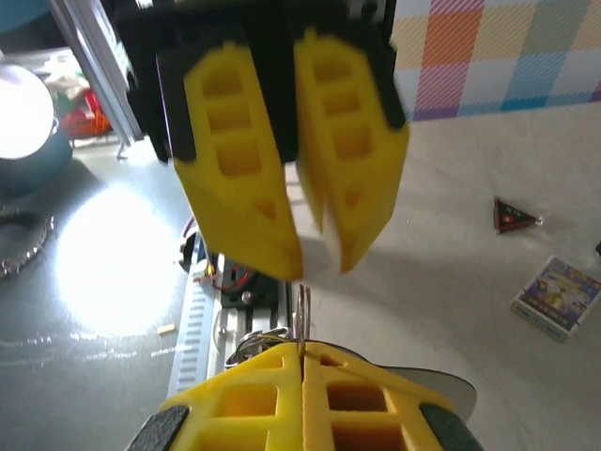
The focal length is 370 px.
Input: How far is pixel [175, 432] from where the picture was taken (m)? Round it.
Output: 0.06 m
Input: Which has the larger depth value, pixel [488, 257] or pixel [345, 368]?
[A] pixel [488, 257]
[B] pixel [345, 368]
Output: A
Input: Is pixel [67, 204] at less than 1 m from the camera?
[A] Yes
[B] No
Output: A
Input: How much farther away does pixel [495, 205] sit than pixel [407, 130]?
[A] 0.42 m
[B] 0.23 m
[C] 1.41 m
[D] 0.77 m
Output: A
Input: Along the viewing direction, how far away is pixel [244, 275]?
[A] 0.46 m
[B] 0.85 m
[C] 2.89 m
[D] 1.57 m
Output: A
